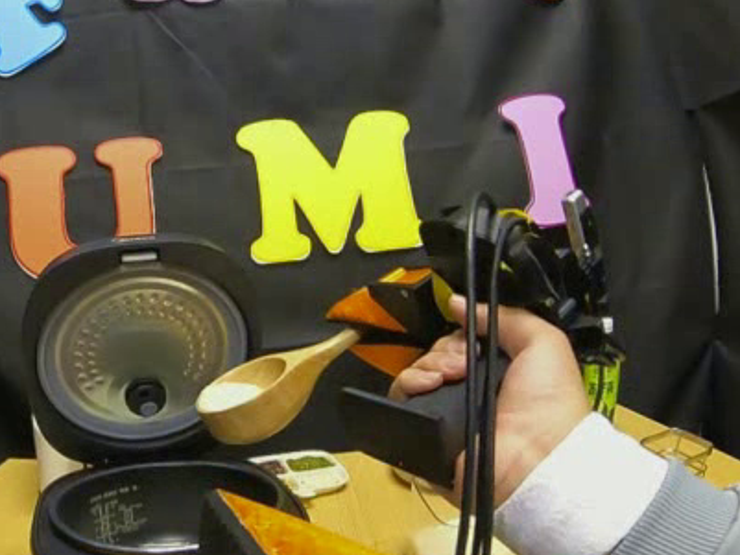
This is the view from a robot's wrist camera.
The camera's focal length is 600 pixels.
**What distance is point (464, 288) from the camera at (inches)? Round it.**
~13 in

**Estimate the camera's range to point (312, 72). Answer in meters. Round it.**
~1.11 m

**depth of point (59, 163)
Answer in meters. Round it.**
~0.95 m

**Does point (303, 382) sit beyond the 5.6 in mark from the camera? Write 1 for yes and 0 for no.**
1

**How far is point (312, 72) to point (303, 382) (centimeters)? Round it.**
~97 cm

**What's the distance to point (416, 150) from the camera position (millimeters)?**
~1162 mm

